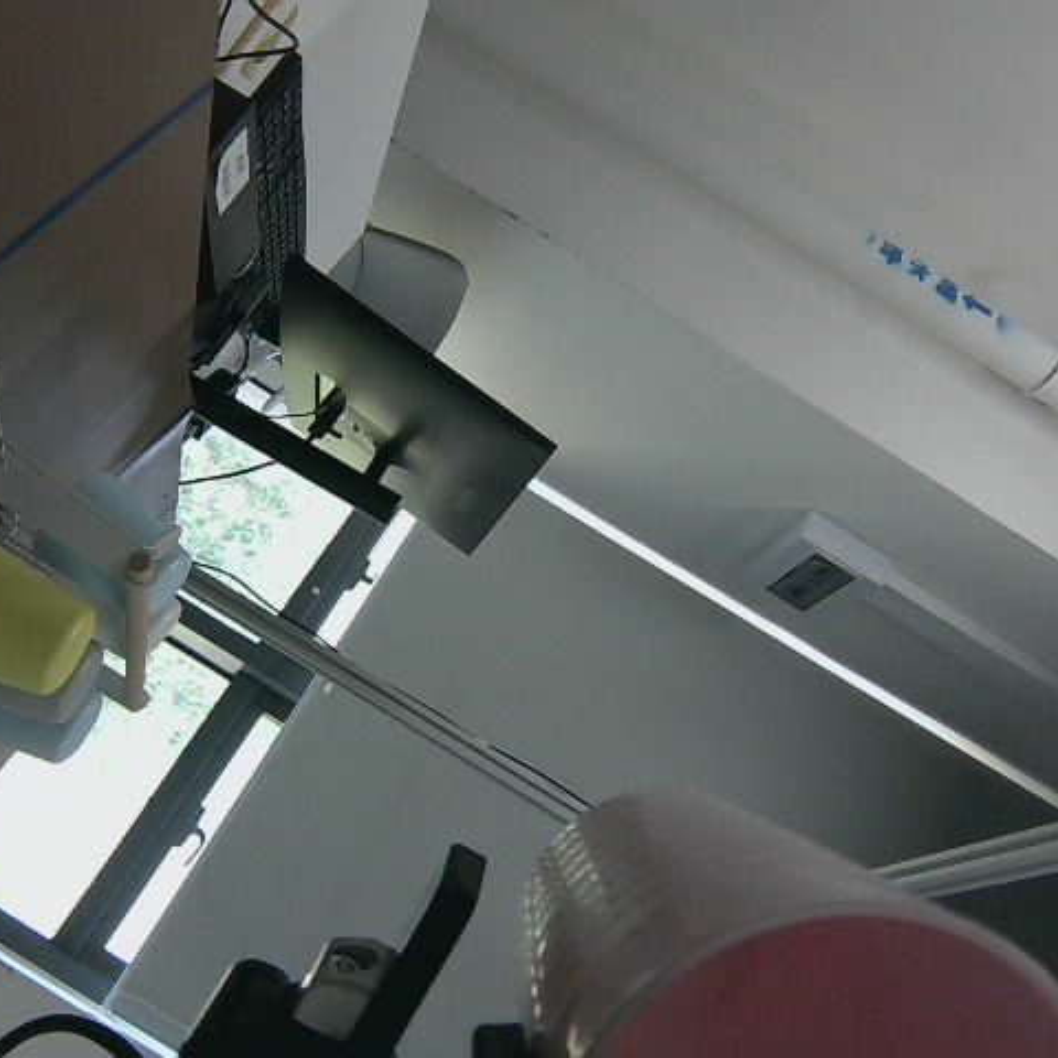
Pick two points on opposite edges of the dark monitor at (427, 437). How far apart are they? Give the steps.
Actual size ≈ 31.2 cm
Edge pixels: (281, 331), (513, 500)
Size in the image = √((513 - 281)² + (500 - 331)²) = 287 px
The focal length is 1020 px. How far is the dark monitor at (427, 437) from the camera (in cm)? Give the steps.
Distance = focal length · actual size / size in the image = 1020 · 31.2 / 287 = 110.9 cm
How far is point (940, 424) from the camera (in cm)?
236.3
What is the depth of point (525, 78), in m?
2.44
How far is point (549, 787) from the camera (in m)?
1.35
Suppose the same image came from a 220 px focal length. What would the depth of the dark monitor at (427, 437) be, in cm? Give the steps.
Distance = focal length · actual size / size in the image = 220 · 31.2 / 287 = 23.9 cm
